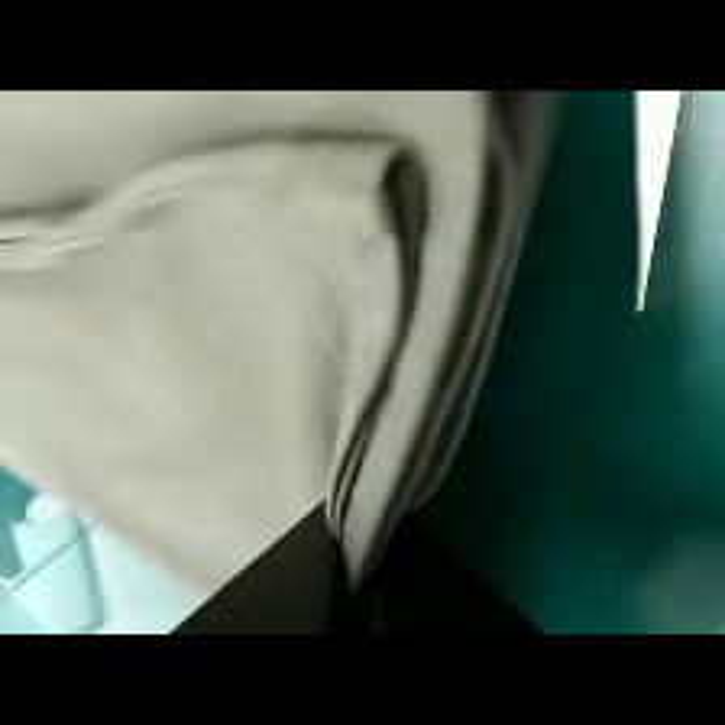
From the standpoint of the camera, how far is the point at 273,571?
0.406 ft

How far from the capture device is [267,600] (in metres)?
0.113
